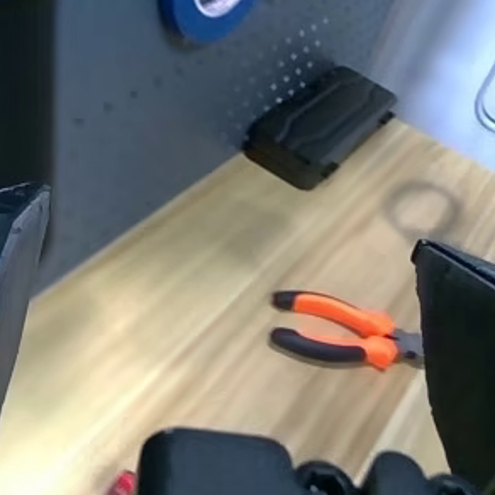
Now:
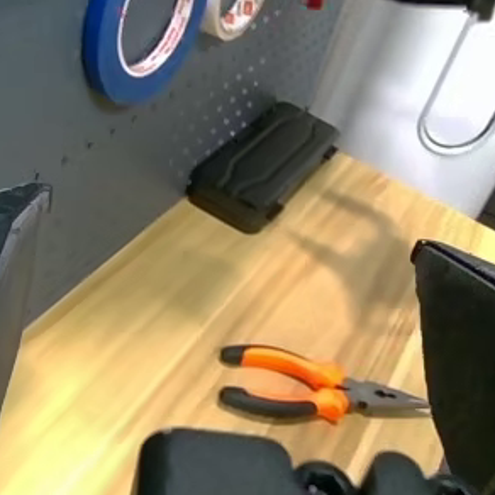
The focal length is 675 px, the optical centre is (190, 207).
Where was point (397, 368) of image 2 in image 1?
hidden
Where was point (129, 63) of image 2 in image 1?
[202, 1]
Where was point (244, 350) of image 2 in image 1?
[296, 295]
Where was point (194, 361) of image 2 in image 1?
[245, 305]
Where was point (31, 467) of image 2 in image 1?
[88, 387]
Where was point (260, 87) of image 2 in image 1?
[321, 47]
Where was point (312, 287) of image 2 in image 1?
[365, 243]
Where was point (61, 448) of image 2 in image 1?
[117, 373]
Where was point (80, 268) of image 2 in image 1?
[140, 208]
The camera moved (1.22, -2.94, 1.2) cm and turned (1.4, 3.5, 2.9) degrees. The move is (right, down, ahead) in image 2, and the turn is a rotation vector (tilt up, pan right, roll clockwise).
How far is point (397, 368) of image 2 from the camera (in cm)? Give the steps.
Same point in image 1: hidden, so can't triangulate
Estimated depth ≈ 52.6 cm
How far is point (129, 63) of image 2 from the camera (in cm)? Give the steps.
Same point in image 1: (202, 1)
Lens distortion: small
With the camera's turn undone = (202, 1) rotated by (-1.4, -3.5, -2.9) degrees = (151, 19)
Parallax in y = 19 - 63 = -44 px
Pixels from centre = 19 - 207 = -188 px
Depth = (focal length * move down - pixels from centre * move ahead) / parallax = (675 * (-2.94) - (-188) * 1.2) / (-44) = (-1984.5 - (-225.6)) / (-44) = -1758.9 / (-44) = 40.0 cm
